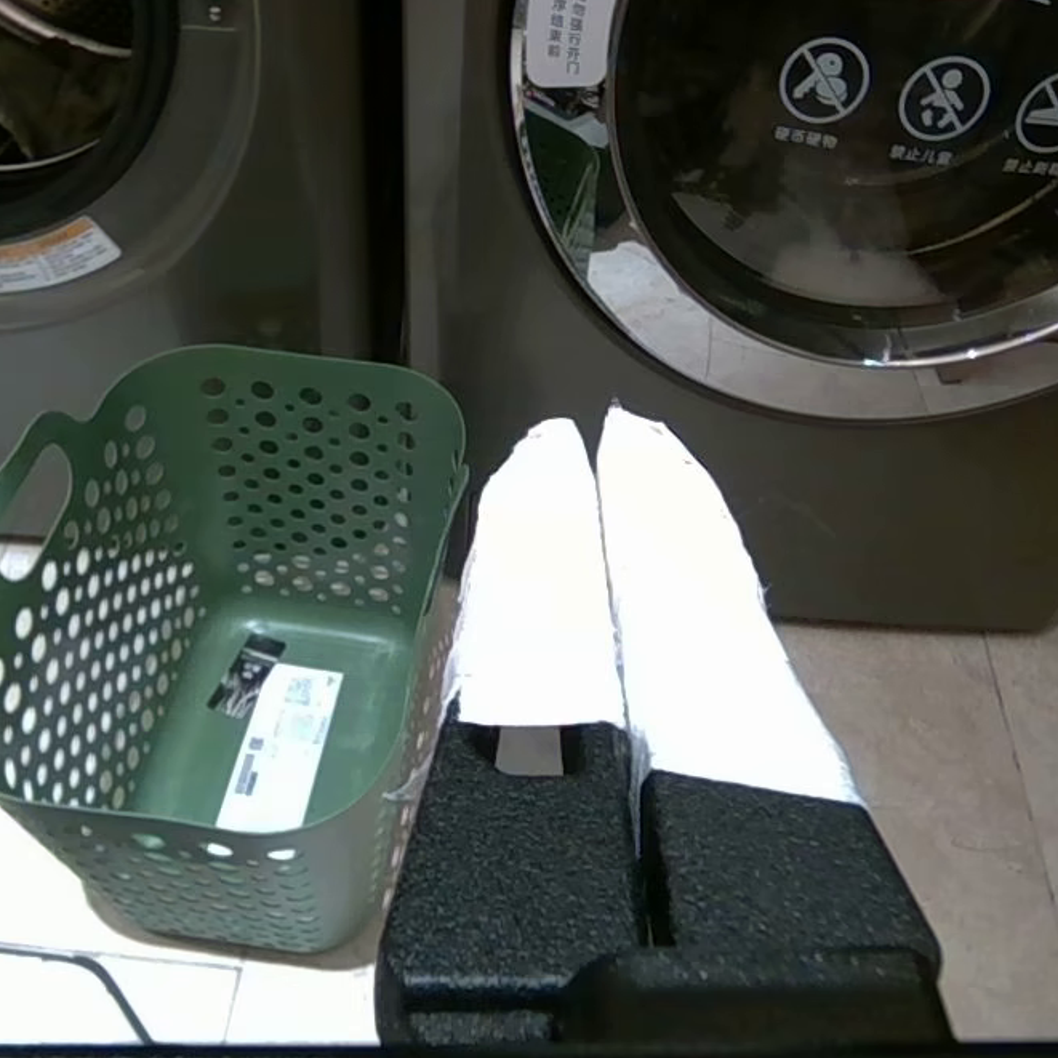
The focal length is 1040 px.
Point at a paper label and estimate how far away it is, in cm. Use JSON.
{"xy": [279, 743], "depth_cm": 91.6}
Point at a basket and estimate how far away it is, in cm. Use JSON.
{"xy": [213, 634], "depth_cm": 97.3}
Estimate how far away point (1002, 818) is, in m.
0.926
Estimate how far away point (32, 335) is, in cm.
83.5
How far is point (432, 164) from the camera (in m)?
0.721
